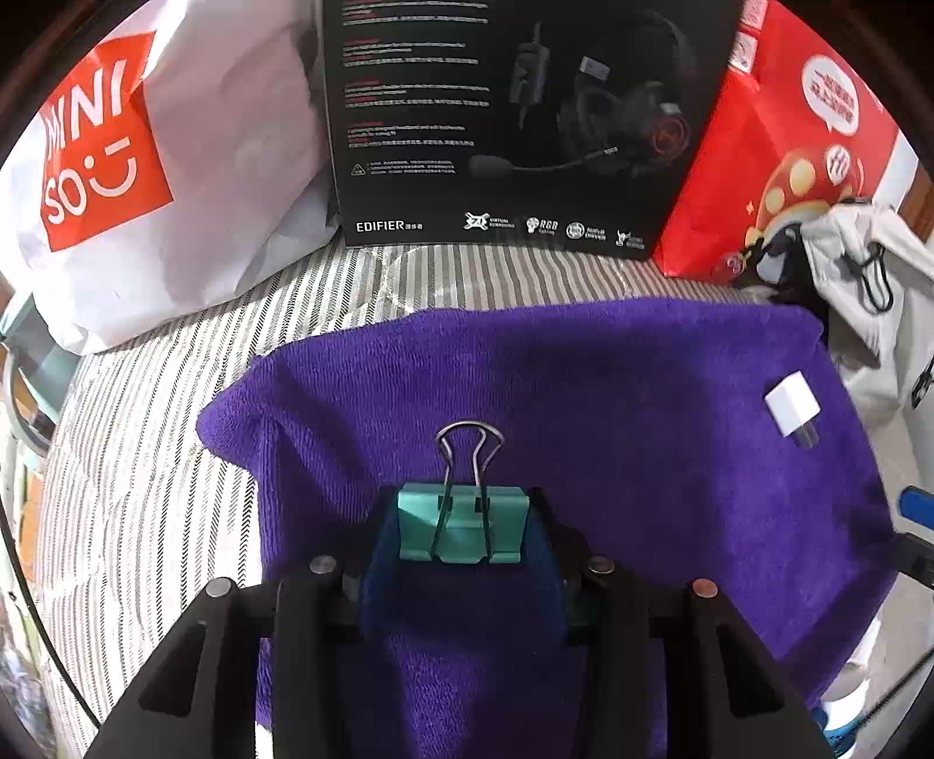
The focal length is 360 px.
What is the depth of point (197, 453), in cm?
13.5
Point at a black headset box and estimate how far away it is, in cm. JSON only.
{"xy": [553, 122], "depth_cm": 13.7}
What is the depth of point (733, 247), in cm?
17.8
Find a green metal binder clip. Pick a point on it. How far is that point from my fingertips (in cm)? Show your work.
Where the fingertips would meet: pixel (460, 498), depth ≈ 13.1 cm
Green metal binder clip: pixel (452, 523), depth ≈ 10.9 cm
Ahead = object depth - fingertip depth = 10.9 - 13.1 = -2.2 cm
Right of the fingertips ≈ -0.3 cm
Down from the fingertips ≈ 0.3 cm
Straight-line distance = √(ahead² + right² + down²) = √((-2.2)² + (-0.3)² + 0.3²) = 2.2 cm
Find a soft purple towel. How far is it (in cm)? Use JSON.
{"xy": [630, 409], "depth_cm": 15.1}
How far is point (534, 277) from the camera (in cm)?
20.1
